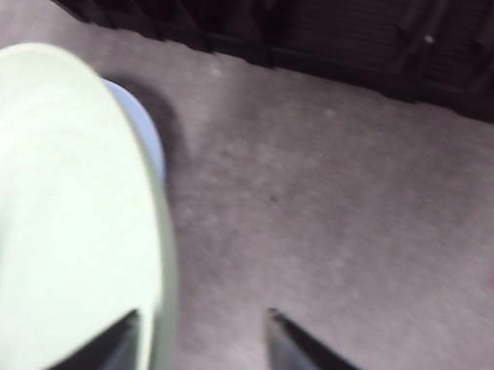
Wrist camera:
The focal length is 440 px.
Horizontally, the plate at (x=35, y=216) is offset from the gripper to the left.
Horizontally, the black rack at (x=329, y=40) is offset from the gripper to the right.
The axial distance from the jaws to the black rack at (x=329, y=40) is 25.0 centimetres.
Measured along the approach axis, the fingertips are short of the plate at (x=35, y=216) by 9.6 centimetres.
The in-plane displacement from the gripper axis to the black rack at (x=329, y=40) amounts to 9.1 centimetres to the right and 8.7 centimetres up.
